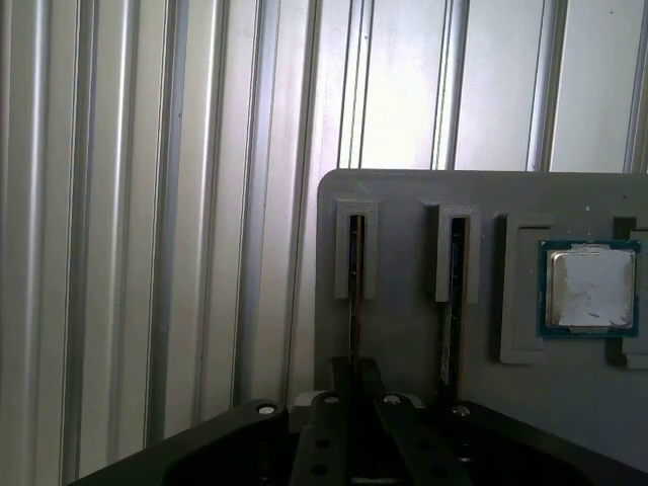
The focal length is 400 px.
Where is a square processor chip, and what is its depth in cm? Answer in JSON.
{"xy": [588, 289], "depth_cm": 14.7}
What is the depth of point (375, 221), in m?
0.15
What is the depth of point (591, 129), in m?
0.16
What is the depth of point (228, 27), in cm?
16.9
